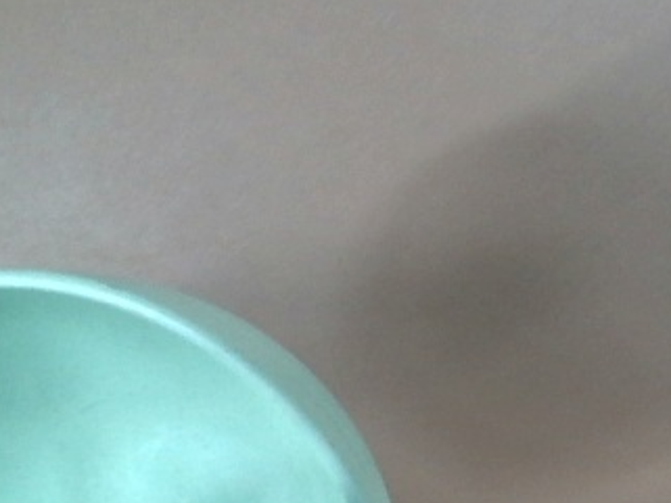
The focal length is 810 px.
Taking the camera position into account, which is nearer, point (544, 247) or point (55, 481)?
point (55, 481)

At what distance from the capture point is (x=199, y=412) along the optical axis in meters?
0.195

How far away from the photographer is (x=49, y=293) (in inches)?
6.92

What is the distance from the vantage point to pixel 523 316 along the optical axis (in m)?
0.299

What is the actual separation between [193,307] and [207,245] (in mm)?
158

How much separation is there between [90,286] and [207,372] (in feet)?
0.159

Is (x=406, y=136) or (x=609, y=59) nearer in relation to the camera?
(x=609, y=59)

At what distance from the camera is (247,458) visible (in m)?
0.196

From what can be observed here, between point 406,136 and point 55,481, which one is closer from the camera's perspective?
point 55,481

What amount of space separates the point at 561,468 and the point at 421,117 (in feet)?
0.481

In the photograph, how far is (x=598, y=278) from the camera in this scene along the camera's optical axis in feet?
0.952

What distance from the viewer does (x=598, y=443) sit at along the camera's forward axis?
0.991 feet

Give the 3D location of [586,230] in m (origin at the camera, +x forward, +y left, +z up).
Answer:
(0.288, -0.092, 0.008)

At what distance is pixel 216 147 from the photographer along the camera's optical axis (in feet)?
1.029

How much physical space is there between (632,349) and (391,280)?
0.311 ft

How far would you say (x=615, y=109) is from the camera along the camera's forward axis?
278 millimetres

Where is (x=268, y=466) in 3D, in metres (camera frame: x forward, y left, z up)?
(0.195, 0.016, -0.052)

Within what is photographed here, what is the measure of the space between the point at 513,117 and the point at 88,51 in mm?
159

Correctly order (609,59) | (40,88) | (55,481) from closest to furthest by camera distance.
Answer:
(55,481)
(609,59)
(40,88)

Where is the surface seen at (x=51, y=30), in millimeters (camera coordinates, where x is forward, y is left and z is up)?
(321, 103, 81)

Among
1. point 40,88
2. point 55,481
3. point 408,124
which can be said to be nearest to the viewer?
point 55,481

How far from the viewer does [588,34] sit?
0.903 ft

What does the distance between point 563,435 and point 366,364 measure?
0.082 m
